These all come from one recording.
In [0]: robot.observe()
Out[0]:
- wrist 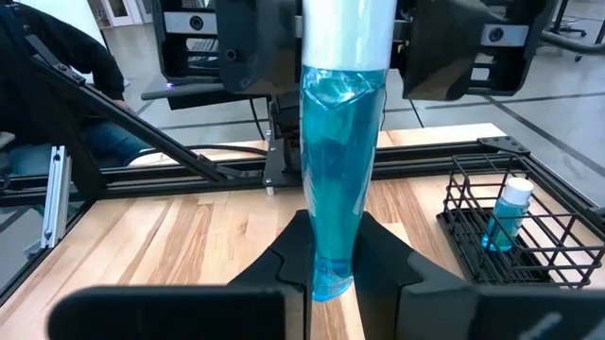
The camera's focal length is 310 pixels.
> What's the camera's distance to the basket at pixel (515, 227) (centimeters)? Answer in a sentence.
The basket at pixel (515, 227) appears at a camera distance of 31.7 centimeters.
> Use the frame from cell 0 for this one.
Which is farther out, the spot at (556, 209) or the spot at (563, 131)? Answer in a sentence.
From the camera's viewpoint, the farther of the spot at (556, 209) and the spot at (563, 131) is the spot at (563, 131).
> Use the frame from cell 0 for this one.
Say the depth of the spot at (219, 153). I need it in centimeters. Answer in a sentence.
The distance from the camera to the spot at (219, 153) is 63.2 centimeters.
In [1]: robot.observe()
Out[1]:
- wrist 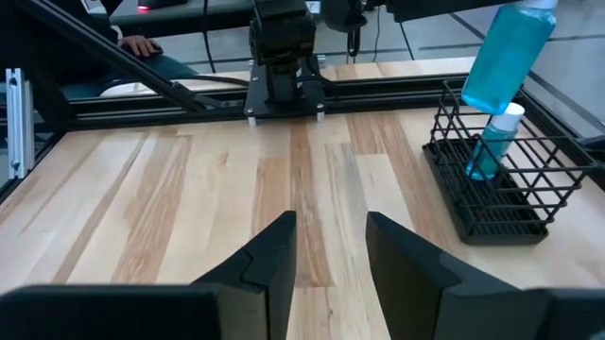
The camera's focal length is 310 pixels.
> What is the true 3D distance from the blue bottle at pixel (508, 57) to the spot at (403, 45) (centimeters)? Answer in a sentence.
The distance of the blue bottle at pixel (508, 57) from the spot at (403, 45) is about 289.0 centimeters.
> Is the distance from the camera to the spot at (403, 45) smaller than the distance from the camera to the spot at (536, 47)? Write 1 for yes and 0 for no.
0
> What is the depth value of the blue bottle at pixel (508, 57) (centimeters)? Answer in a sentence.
The depth of the blue bottle at pixel (508, 57) is 19.8 centimeters.
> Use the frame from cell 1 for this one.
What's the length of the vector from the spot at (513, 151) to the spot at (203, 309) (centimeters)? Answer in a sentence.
distance from the spot at (513, 151) to the spot at (203, 309) is roughly 46.6 centimeters
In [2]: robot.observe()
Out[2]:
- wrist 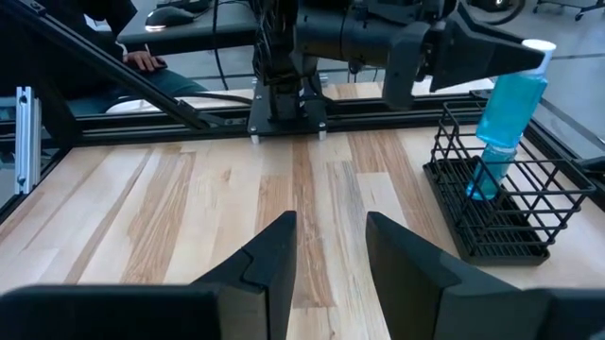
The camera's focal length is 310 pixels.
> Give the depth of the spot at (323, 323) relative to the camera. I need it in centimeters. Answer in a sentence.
The range from the camera to the spot at (323, 323) is 26.8 centimeters.
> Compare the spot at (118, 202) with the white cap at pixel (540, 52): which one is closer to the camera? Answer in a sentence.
Between the white cap at pixel (540, 52) and the spot at (118, 202), the nearer to the camera turns out to be the white cap at pixel (540, 52).
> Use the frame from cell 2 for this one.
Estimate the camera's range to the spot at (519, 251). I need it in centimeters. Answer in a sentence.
In camera coordinates, the spot at (519, 251) has a depth of 29.9 centimeters.
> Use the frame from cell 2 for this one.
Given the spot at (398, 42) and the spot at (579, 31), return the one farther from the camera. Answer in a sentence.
Checking the spot at (398, 42) against the spot at (579, 31), the farther from the camera turns out to be the spot at (579, 31).
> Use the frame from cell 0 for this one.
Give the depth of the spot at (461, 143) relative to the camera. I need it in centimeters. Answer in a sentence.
Relative to the camera, the spot at (461, 143) sits at a depth of 55.3 centimeters.
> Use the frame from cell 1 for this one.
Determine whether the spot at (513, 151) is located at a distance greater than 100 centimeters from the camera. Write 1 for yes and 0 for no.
0
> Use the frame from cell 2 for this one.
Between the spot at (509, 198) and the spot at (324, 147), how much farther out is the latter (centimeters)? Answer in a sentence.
From the camera, the spot at (324, 147) is more distant than the spot at (509, 198) by 11.7 centimeters.
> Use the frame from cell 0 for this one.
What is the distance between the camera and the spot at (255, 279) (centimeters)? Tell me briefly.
The depth at the spot at (255, 279) is 6.0 centimeters.
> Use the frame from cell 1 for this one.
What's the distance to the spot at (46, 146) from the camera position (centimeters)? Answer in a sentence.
The spot at (46, 146) has a depth from the camera of 46.4 centimeters.
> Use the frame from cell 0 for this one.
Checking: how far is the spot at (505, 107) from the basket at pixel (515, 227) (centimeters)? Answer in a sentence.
A straight line from the spot at (505, 107) to the basket at pixel (515, 227) would be 311.4 centimeters long.
